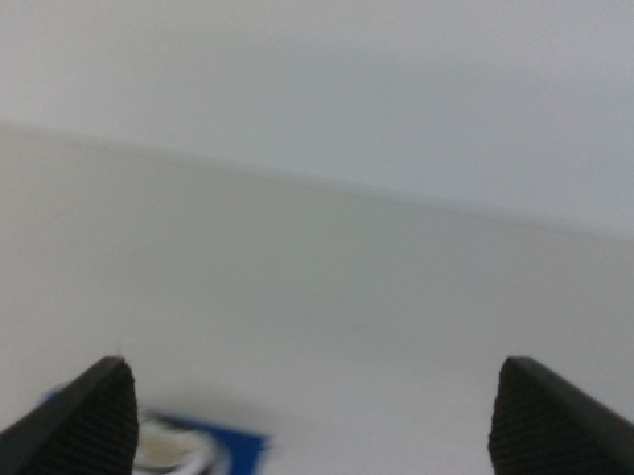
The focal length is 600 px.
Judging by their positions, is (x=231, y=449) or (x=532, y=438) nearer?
(x=532, y=438)

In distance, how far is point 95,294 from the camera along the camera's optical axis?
59.0 cm

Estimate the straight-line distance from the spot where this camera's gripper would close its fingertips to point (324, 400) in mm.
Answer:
405

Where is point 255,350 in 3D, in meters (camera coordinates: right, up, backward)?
(-0.056, -0.103, -0.545)

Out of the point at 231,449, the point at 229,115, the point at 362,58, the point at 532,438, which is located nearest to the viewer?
the point at 532,438

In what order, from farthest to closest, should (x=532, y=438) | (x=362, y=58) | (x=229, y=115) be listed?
(x=229, y=115) → (x=362, y=58) → (x=532, y=438)

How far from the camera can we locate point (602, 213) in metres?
0.615

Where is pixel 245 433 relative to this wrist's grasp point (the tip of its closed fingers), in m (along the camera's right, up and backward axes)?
(-0.060, -0.131, -0.373)

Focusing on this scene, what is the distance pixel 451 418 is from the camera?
49.6 centimetres

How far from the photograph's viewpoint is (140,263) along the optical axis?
0.615 meters

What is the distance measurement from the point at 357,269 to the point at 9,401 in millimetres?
342

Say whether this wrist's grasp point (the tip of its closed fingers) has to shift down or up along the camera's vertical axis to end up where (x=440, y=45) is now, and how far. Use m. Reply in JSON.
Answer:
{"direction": "up", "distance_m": 0.198}

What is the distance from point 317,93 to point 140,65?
0.632 feet

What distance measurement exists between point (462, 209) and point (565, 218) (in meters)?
0.101

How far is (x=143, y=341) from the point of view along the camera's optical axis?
1.815ft

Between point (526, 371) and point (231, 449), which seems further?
point (231, 449)

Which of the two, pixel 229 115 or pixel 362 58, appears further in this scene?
pixel 229 115

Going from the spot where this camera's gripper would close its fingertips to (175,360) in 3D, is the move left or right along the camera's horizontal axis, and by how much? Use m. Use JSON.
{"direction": "left", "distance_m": 0.129}

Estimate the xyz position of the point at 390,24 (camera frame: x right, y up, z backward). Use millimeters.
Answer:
(63, 184, -522)

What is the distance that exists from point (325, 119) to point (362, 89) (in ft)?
0.184

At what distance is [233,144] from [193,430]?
1.064 ft

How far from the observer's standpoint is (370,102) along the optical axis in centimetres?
58.6

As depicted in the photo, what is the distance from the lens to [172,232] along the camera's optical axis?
642mm

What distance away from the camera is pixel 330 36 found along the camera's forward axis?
544 millimetres

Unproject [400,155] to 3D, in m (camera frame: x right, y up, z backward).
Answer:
(0.087, 0.086, -0.627)

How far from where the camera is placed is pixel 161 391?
519mm

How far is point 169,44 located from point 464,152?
0.313 metres
